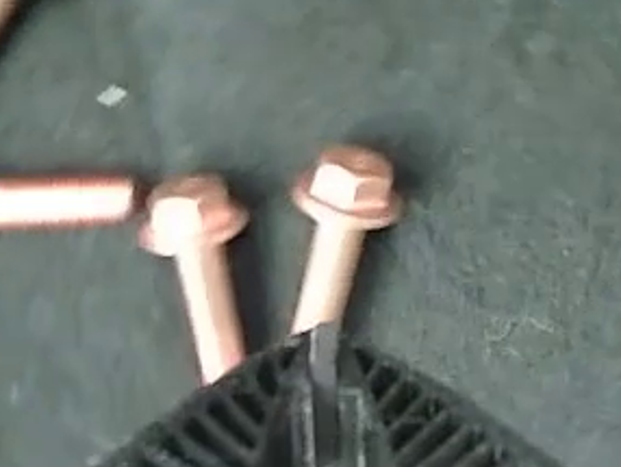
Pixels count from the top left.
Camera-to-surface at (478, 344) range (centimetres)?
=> 20.9cm.
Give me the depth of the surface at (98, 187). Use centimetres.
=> 20.6cm.
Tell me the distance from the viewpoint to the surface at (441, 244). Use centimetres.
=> 20.0cm.
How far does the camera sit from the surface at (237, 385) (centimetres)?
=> 11.5cm.
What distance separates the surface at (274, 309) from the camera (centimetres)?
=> 21.4cm.
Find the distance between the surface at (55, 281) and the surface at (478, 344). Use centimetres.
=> 9.2cm.
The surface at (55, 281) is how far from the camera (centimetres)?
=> 22.1cm.
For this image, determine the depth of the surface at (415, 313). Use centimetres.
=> 20.8cm.
